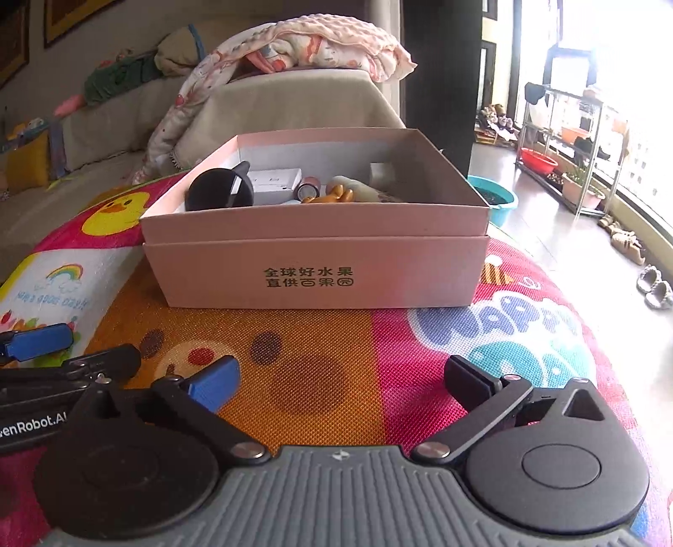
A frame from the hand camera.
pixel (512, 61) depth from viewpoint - 96.2in
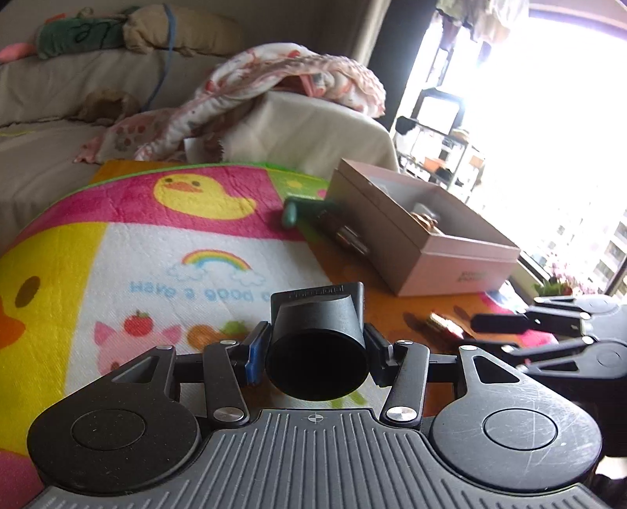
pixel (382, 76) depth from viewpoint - 37.5in
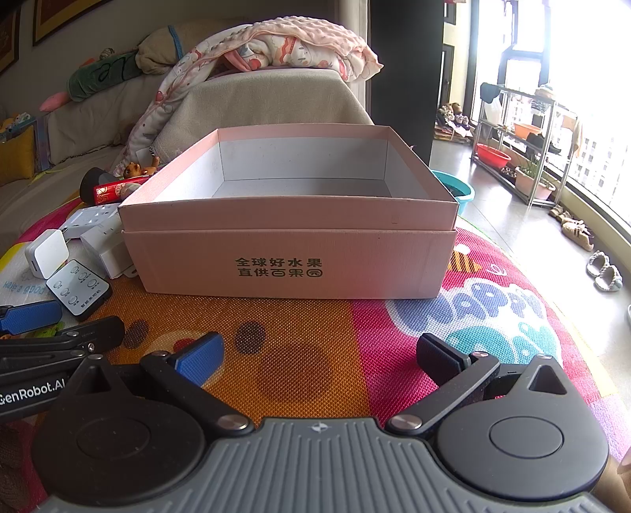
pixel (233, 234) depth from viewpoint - 5.9in
